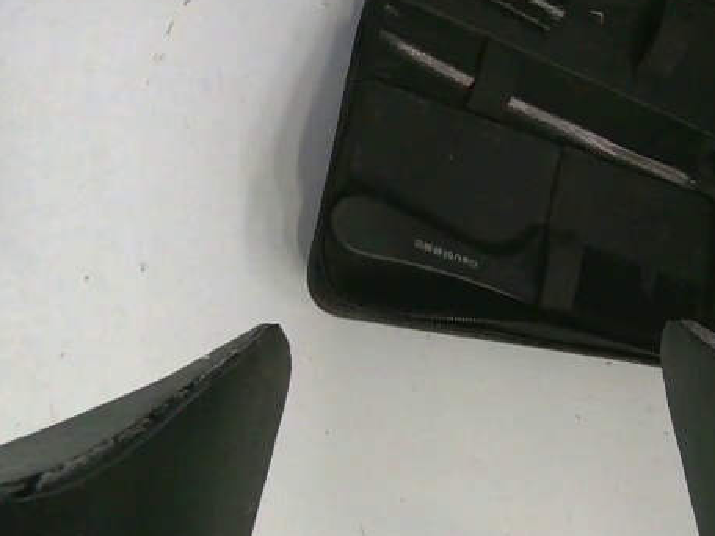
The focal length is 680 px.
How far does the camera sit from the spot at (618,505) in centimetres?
around 34.2 cm
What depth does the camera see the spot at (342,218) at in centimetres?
around 24.8 cm
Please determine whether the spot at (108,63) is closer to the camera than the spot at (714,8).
yes
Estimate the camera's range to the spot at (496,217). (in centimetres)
around 27.6 cm
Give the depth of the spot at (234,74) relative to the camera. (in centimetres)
around 24.2 cm
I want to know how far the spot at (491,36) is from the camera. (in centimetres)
around 26.1 cm
